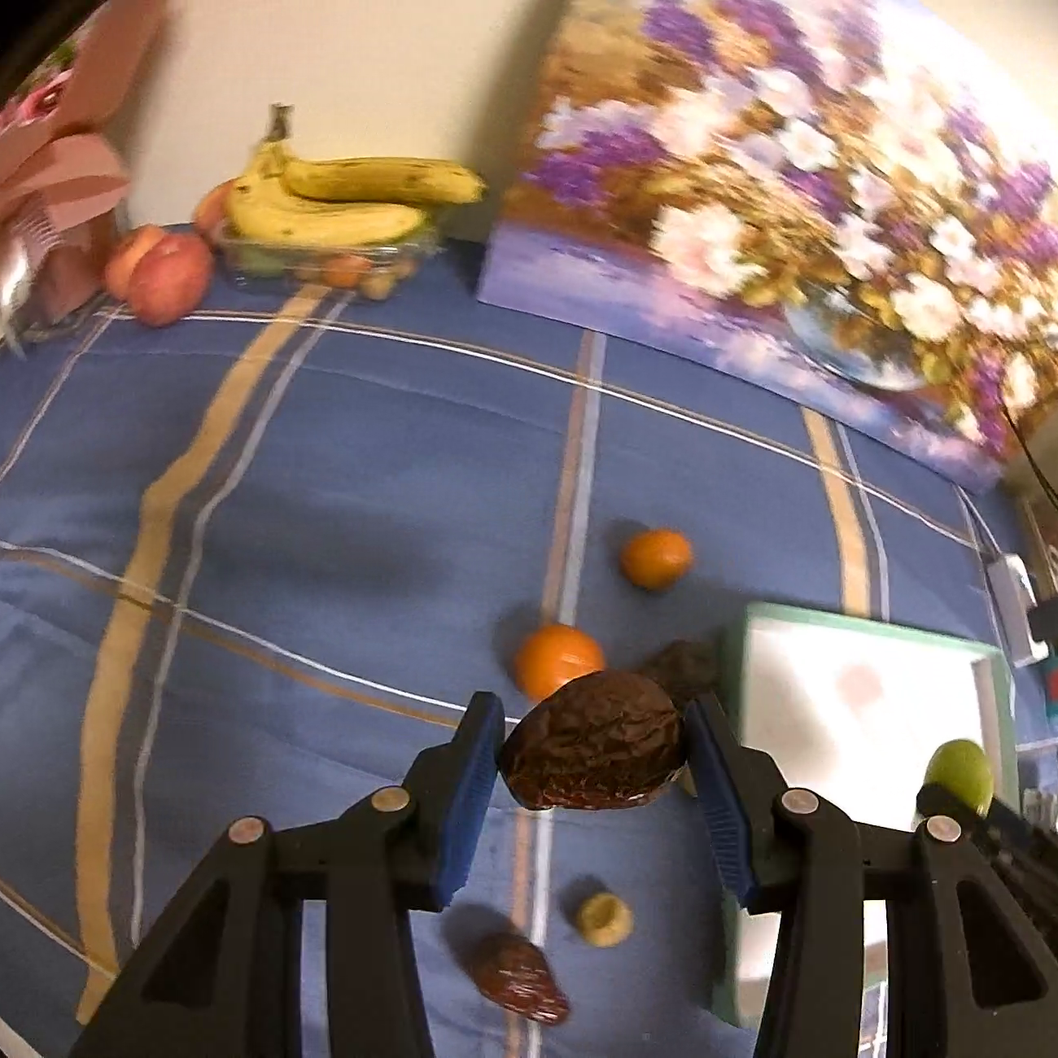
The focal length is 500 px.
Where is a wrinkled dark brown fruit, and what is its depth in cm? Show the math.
Pixel: (605, 740)
Opposite edges: (506, 740), (682, 738)
Size in the image = √((682 - 506)² + (740 - 738)²) = 176 px
True size ≈ 4.2 cm
Depth = focal length × true size / size in the image = 500 × 4.2 / 176 = 11.9 cm
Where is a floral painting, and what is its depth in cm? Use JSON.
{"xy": [817, 200], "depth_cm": 25.6}
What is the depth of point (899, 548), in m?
0.357
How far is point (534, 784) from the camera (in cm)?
11.0
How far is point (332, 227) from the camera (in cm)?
25.4
